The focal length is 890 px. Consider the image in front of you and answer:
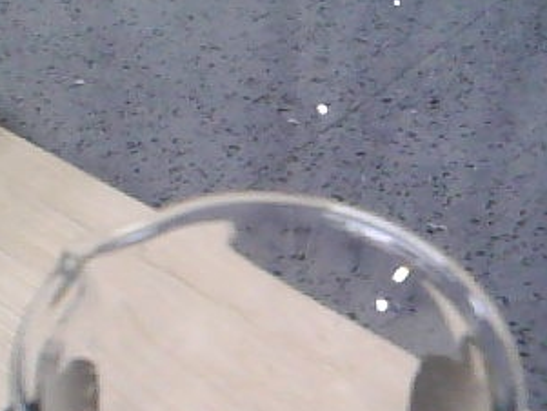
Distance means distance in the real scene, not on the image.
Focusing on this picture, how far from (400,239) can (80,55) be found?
275mm

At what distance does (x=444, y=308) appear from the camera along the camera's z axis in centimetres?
9.7

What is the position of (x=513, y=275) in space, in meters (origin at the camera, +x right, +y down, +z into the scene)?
(0.066, 0.019, 0.245)

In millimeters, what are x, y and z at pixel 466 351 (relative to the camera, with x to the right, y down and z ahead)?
(21, 16, 96)

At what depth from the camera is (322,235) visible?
0.337 ft

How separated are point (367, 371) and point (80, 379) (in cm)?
3.5

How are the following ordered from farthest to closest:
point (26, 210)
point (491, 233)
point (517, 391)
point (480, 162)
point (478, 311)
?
point (480, 162), point (491, 233), point (26, 210), point (517, 391), point (478, 311)

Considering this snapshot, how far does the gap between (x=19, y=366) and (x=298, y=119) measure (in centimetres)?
22.6

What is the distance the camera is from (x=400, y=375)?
11.4 cm

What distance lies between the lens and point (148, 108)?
1.047ft

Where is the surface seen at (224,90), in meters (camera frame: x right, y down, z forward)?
(-0.018, -0.043, 0.330)

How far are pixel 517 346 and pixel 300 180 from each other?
0.292 feet

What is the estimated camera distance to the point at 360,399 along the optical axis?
0.117 m

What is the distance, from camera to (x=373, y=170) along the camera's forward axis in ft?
0.940

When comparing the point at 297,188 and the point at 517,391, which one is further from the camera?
the point at 297,188

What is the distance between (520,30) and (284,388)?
0.289m

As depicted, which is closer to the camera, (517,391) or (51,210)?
(517,391)

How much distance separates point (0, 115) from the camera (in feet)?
1.034

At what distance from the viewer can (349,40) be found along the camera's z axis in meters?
0.364

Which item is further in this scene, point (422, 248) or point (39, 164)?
point (39, 164)

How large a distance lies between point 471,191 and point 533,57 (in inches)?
3.92

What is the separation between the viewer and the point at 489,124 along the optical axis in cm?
30.9

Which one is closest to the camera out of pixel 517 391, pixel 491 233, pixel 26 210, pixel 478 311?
pixel 478 311
